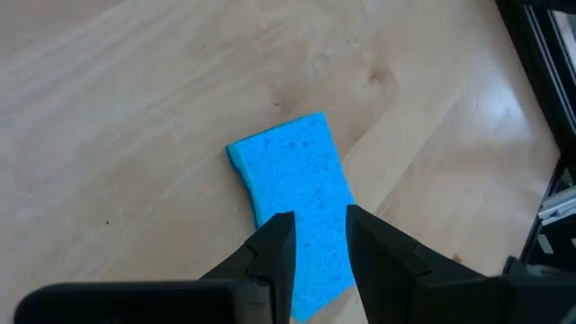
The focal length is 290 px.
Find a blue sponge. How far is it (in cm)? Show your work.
Pixel: (284, 158)
Opposite edges: (273, 128), (339, 293)
Apparent span = √((339 − 273)² + (293 − 128)²) = 178 px
Actual span ≈ 9.9 cm
Distance from the camera = focal length × actual span ÷ apparent span = 290 × 9.9 ÷ 178 = 16.1 cm
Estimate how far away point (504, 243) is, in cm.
29.7
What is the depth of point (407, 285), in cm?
5.9
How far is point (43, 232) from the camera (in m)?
0.115
